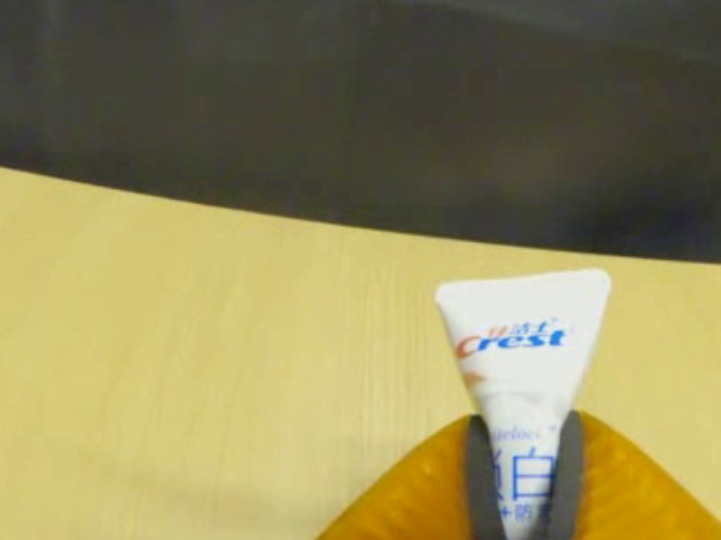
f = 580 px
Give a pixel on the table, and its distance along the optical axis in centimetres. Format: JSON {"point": [101, 346], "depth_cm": 36}
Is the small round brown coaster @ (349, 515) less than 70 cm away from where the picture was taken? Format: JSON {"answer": null}
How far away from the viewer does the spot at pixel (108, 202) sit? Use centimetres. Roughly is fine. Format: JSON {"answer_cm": 48}
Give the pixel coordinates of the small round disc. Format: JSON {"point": null}
